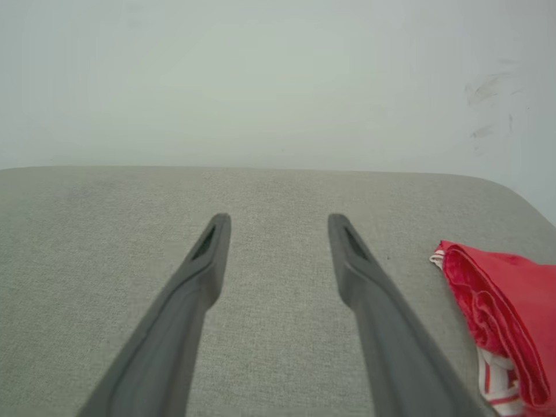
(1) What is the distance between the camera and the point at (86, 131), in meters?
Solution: 0.745 meters
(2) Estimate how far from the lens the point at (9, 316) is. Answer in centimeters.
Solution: 26.7 centimeters
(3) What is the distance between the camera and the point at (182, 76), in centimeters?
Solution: 63.8 centimeters
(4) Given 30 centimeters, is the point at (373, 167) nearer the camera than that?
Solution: no
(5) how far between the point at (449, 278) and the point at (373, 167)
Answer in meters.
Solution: 0.469 meters
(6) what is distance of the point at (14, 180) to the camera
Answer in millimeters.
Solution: 538 millimeters
